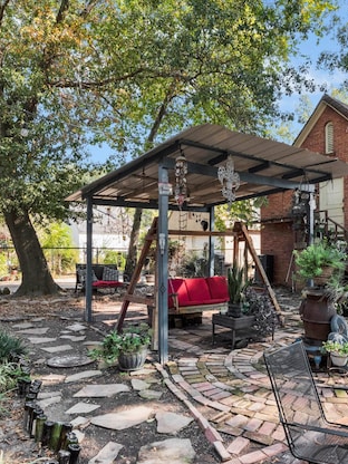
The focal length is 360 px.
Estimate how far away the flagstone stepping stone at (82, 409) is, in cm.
362.2
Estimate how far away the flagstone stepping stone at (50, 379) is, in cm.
445.7
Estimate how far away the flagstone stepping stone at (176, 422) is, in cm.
332.0
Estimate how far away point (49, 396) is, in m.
3.982
